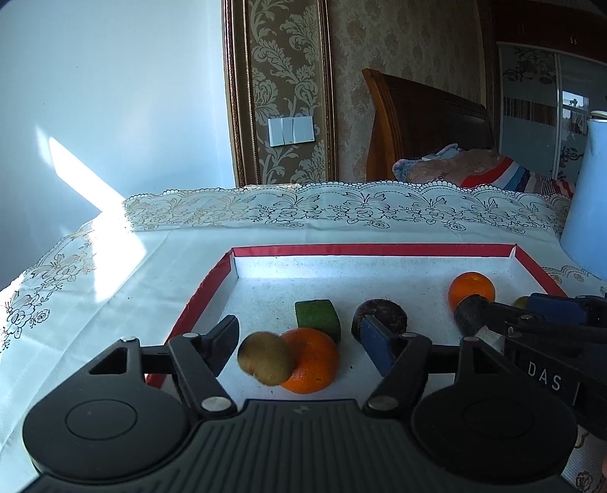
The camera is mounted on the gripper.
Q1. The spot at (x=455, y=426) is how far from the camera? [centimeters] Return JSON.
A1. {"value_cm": 4.7}

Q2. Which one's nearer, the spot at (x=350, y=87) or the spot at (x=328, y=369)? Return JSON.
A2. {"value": "spot at (x=328, y=369)"}

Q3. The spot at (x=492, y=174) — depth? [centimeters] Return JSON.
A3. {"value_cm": 120.1}

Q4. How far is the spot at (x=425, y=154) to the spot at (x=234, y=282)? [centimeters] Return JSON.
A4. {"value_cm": 133.4}

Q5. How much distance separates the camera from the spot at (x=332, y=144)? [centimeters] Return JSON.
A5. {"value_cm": 101.9}

